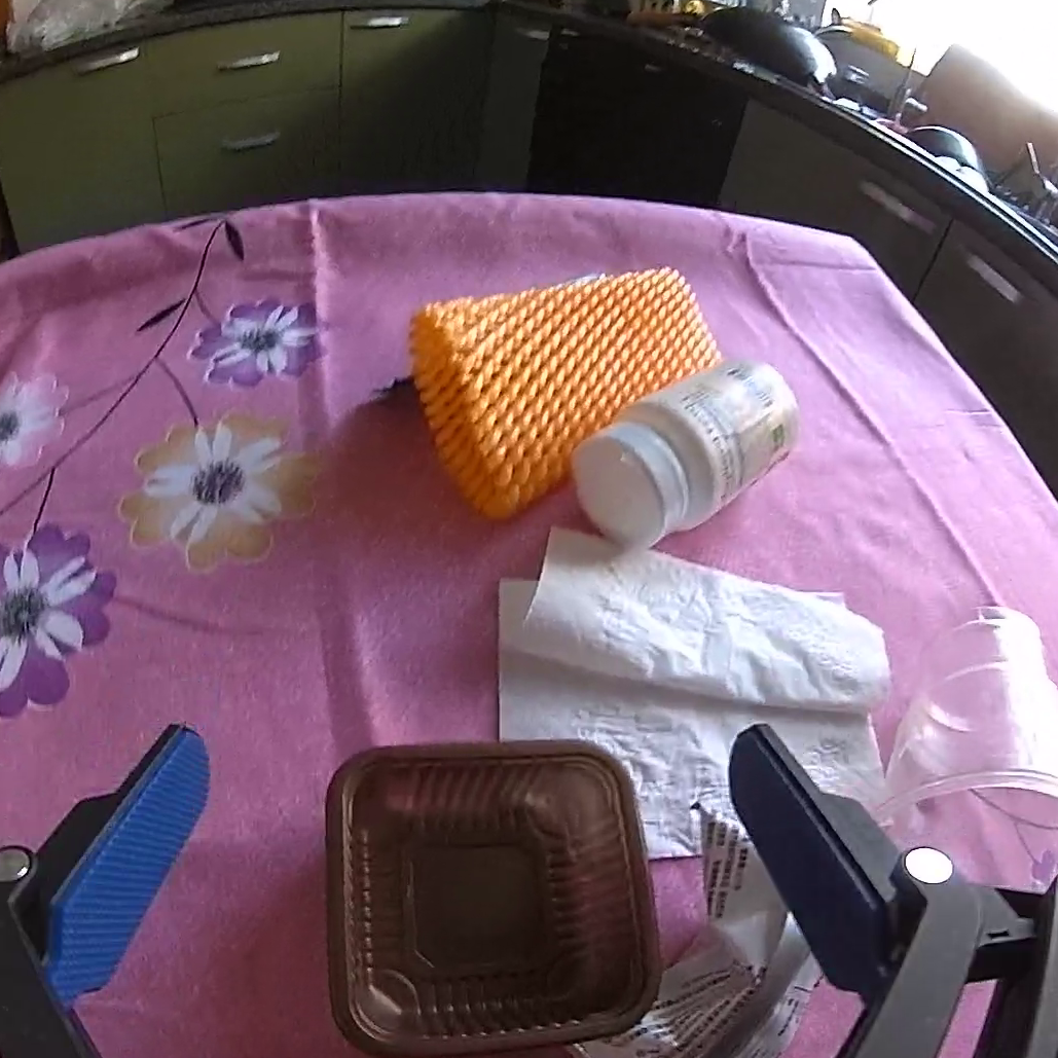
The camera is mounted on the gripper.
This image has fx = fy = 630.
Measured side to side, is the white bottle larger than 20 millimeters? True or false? True.
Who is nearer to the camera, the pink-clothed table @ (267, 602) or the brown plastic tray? The brown plastic tray.
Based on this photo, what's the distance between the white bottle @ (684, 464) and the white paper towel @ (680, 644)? 54 millimeters.
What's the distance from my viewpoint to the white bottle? 182 millimeters.
